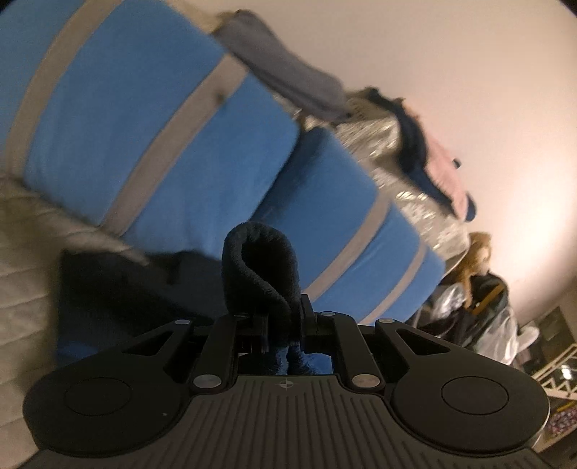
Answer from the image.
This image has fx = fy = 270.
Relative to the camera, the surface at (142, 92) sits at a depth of 0.25 m.
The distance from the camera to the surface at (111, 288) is 0.29 m.
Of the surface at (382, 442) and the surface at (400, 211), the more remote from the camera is the surface at (400, 211).
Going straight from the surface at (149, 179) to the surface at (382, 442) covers 0.36 m.
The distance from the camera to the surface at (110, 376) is 0.05 m.
